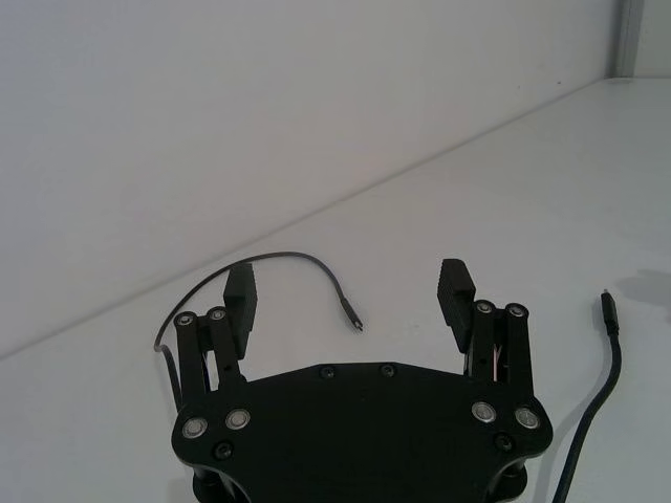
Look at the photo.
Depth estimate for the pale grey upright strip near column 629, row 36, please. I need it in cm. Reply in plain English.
Looks like 75.9 cm.
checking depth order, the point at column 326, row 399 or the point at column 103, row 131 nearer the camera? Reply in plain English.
The point at column 326, row 399 is nearer.
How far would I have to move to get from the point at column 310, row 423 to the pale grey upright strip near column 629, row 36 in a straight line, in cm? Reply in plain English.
Best guess: 96.9 cm.
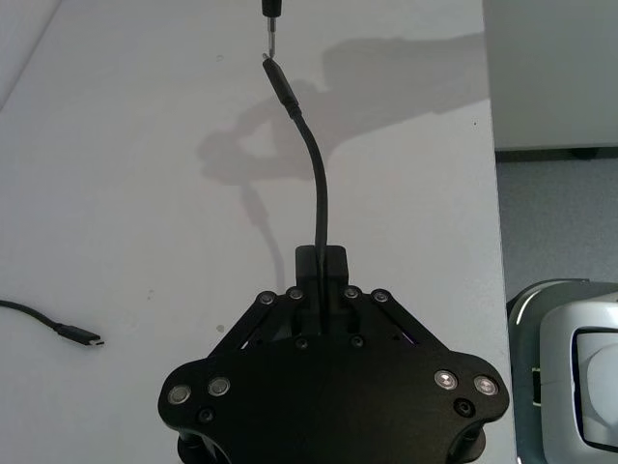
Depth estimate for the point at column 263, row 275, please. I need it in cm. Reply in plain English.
Looks like 25.5 cm.
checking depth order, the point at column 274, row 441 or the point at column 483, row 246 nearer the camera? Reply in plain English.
The point at column 274, row 441 is nearer.
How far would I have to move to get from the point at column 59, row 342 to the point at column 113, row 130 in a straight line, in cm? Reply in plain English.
Best guess: 18.3 cm.
